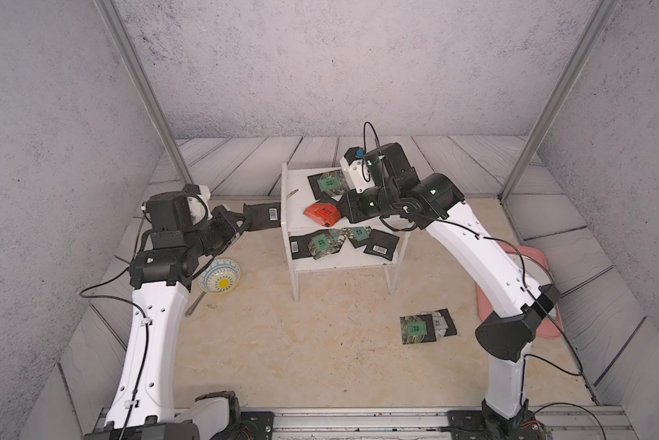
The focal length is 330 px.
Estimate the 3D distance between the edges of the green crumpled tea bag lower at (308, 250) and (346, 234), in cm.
11.4
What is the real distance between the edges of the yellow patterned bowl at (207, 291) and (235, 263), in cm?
11.6
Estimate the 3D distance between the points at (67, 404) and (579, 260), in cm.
128.1
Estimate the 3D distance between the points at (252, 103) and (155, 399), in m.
0.834
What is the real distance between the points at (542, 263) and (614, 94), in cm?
49.9
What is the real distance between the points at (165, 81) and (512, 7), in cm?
94.2
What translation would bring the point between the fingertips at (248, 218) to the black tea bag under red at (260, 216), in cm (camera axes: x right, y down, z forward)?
2.5, -0.5, 0.2
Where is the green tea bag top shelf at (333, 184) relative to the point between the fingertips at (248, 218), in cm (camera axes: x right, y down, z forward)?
19.0, -8.3, 6.9
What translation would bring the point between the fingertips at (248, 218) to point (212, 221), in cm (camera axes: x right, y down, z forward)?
-4.4, 0.7, -9.9
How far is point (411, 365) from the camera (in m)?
0.844
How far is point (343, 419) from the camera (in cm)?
77.4
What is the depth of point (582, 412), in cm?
77.0
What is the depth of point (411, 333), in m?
0.888
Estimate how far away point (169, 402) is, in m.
0.414
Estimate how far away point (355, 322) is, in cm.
92.2
